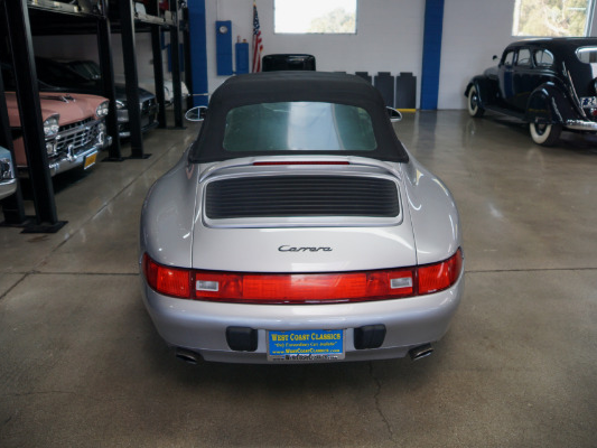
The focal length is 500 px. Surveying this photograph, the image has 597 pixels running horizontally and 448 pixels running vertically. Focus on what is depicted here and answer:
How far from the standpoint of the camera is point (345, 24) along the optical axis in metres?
13.2

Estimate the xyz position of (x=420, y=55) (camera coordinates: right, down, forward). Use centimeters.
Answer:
(326, -449, 1337)

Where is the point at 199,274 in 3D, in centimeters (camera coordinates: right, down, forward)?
(-37, 19, 189)

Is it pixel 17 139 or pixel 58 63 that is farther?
pixel 58 63

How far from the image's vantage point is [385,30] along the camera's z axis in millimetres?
13206

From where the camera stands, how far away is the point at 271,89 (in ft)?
9.18

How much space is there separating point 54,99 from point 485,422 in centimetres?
529

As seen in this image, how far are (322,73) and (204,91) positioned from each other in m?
10.9

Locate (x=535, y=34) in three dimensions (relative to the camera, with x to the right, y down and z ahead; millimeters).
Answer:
(6410, -5124, 13538)

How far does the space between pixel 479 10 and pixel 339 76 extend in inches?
470

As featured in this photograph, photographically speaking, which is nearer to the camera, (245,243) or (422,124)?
(245,243)

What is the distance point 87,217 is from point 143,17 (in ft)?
14.3

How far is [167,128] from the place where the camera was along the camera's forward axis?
9997 mm

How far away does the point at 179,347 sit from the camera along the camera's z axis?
2.00 metres

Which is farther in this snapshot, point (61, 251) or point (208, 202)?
point (61, 251)

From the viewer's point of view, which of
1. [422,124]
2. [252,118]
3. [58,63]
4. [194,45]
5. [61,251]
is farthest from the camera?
[194,45]

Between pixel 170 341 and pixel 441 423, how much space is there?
1147mm

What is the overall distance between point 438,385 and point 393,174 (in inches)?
38.9

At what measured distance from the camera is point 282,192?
213 cm

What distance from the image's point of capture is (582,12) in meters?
13.6

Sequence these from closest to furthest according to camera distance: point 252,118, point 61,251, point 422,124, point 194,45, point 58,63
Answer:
point 252,118
point 61,251
point 58,63
point 422,124
point 194,45

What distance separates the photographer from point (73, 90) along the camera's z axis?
674cm

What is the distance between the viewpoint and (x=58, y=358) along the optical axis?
2.47 metres
